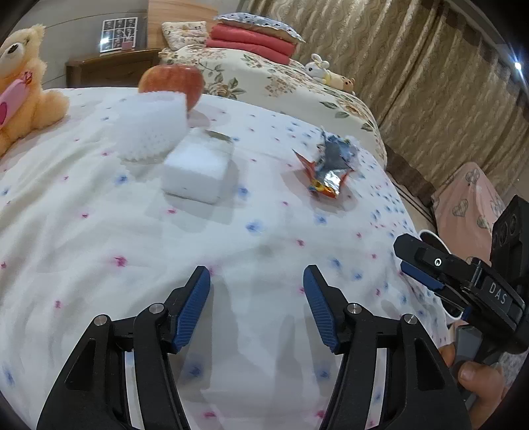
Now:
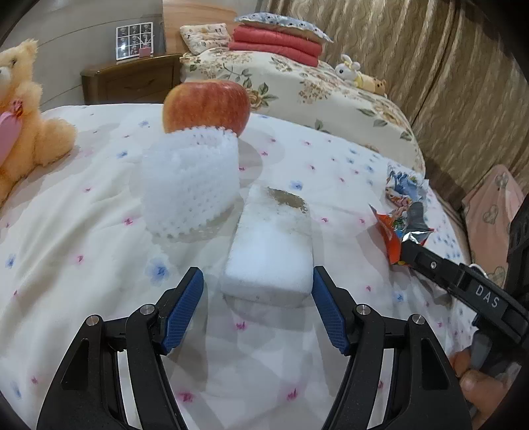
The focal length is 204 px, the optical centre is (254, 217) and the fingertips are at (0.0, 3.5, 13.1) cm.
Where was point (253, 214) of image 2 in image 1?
[189, 140]
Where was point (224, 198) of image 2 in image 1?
[174, 137]
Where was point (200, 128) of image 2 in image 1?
[162, 91]
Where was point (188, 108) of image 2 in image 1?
[156, 81]
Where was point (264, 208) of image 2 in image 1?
[198, 138]
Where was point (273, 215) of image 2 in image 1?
[204, 141]
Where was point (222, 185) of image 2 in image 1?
[172, 126]
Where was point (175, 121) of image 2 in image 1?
[146, 91]
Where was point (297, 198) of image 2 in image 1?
[225, 136]
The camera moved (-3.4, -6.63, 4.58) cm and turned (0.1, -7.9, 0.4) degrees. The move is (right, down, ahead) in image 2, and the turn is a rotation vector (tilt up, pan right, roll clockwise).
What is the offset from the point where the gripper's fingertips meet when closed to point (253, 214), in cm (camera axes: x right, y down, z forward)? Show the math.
Same point in image 1: (189, 140)
Lens distortion: too large to triangulate
Depth ≈ 12.7 cm
Right of the camera = (x - centre x) * depth / focal length = (253 - 254) * 12.7 / 204 = -0.1 cm
Down from the camera = (y - centre y) * depth / focal length = (214 - 217) * 12.7 / 204 = -0.2 cm
From the fingertips = (right, down, depth) - fingertips = (-0.1, -0.2, 12.7) - (0.0, 3.5, 13.1) = (-0.1, -3.7, -0.4) cm
If I closed now, would that point be between the fingertips? no
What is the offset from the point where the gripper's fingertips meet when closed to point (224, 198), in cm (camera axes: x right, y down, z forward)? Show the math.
Same point in image 1: (174, 137)
Lens distortion: too large to triangulate
Depth ≈ 14.8 cm
Right of the camera = (x - centre x) * depth / focal length = (224 - 254) * 14.8 / 204 = -2.2 cm
Down from the camera = (y - centre y) * depth / focal length = (198 - 217) * 14.8 / 204 = -1.4 cm
From the fingertips = (right, down, depth) - fingertips = (-2.2, -1.4, 14.8) - (0.0, 3.5, 13.1) = (-2.2, -4.9, 1.7) cm
If I closed now, would that point be between the fingertips? no
